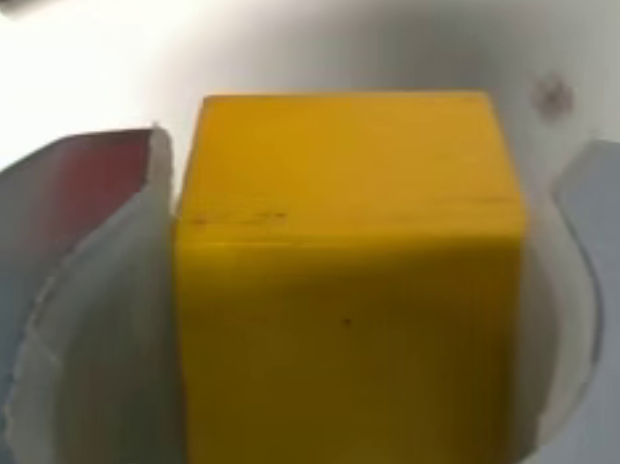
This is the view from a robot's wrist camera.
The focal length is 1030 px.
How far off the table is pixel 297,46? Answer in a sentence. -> Its height is 0.0 cm.
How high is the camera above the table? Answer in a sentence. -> It's 23.6 cm up.
